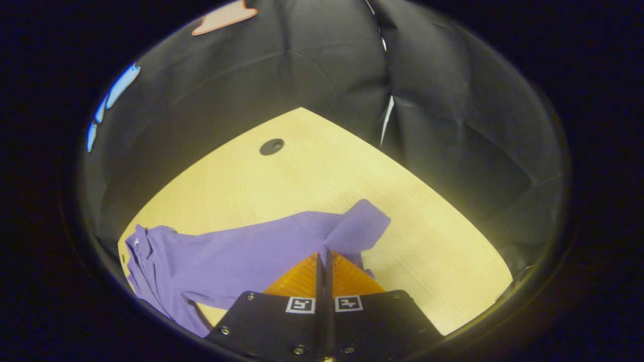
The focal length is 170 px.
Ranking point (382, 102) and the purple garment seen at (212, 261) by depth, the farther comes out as point (382, 102).
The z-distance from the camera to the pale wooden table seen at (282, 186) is 23.5 centimeters.
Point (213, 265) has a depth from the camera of 16.0 centimeters.
